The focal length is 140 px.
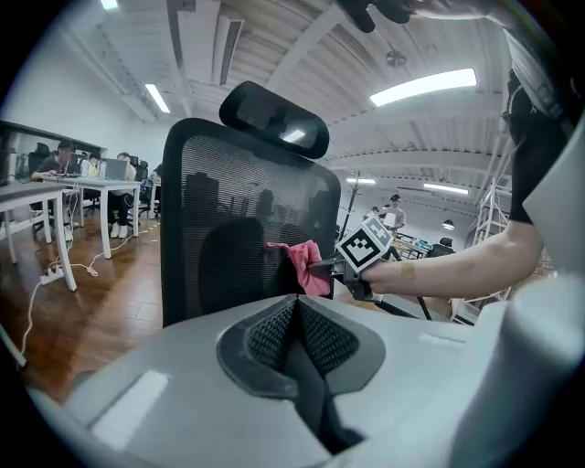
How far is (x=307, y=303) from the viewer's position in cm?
9.3

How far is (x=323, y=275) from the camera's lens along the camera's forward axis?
31.5 cm

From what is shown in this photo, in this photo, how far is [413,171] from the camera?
3180 millimetres

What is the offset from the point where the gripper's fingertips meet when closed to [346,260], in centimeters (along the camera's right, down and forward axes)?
(9.7, 0.7, 15.2)

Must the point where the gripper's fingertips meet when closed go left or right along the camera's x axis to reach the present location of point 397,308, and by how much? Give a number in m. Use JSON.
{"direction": "right", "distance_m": 0.227}

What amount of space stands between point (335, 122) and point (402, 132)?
57.56 inches

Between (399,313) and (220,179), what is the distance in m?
0.493

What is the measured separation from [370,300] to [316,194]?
1.022ft

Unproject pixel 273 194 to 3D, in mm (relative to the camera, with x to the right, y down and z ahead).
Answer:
(-50, -90, 329)

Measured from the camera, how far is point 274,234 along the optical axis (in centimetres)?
31.3

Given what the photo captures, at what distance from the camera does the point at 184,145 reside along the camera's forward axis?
0.214 m

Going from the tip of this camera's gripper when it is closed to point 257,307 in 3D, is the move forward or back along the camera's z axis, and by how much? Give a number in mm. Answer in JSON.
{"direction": "back", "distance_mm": 23}

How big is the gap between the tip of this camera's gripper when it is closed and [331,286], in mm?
248

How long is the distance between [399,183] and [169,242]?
5600 millimetres

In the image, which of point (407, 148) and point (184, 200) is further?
point (407, 148)

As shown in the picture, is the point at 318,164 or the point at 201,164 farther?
the point at 318,164

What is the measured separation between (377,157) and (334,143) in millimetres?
1282

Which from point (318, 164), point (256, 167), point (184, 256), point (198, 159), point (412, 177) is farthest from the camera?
point (412, 177)

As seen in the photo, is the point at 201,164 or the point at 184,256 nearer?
the point at 184,256

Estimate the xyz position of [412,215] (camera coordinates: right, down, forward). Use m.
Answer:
(4.278, -0.563, 4.082)

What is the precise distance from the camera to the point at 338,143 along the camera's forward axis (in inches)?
134.39

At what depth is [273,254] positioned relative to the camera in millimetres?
304

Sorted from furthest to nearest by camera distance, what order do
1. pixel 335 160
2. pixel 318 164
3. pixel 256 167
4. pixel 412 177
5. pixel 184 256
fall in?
pixel 335 160
pixel 412 177
pixel 318 164
pixel 256 167
pixel 184 256

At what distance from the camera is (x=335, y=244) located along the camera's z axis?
414mm

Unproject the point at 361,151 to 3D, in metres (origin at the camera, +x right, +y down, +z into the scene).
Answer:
(1.936, -2.300, 3.433)

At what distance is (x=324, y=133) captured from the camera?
38.7 centimetres

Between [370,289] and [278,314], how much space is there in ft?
0.775
